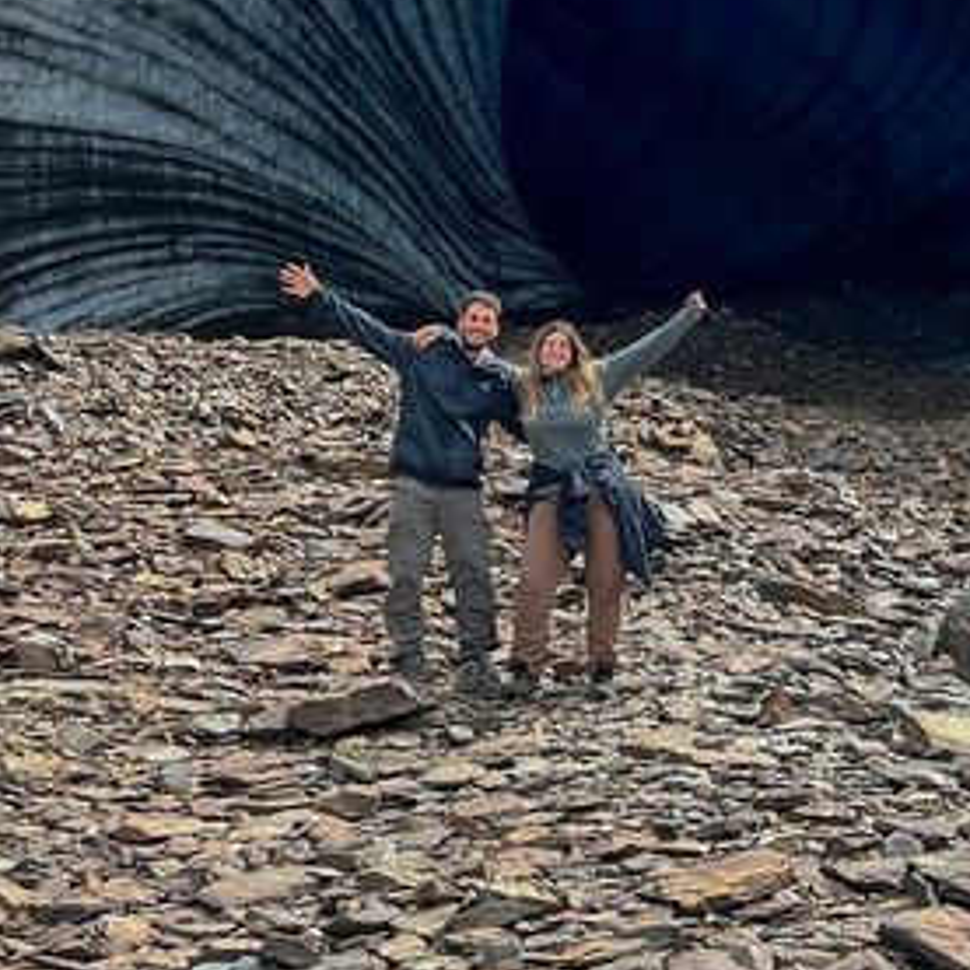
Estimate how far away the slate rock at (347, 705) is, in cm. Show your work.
Opposite edges: (283, 728), (425, 693)
Actual size ≈ 39.3 cm
Size in pixels = √((425 − 283)² + (728 − 693)²) = 146 px
Focal length ≈ 2400 px
Depth = focal length × actual size / size in pixels = 2400 × 39.3 / 146 = 646.0 cm
